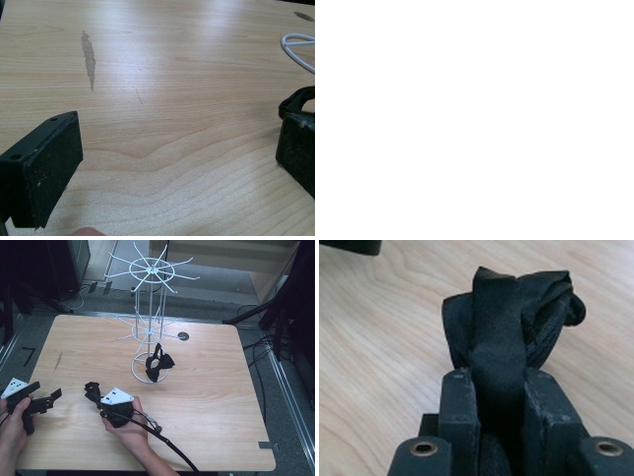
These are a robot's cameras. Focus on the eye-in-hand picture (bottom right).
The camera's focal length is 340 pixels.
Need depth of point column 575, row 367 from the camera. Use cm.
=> Around 18.8 cm.
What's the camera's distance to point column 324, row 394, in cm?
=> Around 18.0 cm.
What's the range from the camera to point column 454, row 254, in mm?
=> Around 274 mm.
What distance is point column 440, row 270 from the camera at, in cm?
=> Around 25.9 cm.
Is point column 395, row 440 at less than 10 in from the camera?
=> Yep.
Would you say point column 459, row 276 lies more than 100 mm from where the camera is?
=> Yep.
